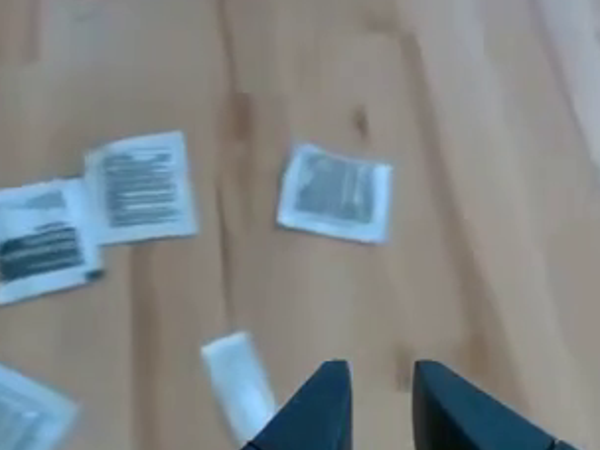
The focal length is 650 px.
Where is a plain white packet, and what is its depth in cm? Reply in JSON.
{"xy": [233, 368], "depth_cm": 29.8}
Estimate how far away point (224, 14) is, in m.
0.375
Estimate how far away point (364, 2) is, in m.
0.402
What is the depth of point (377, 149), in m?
0.362
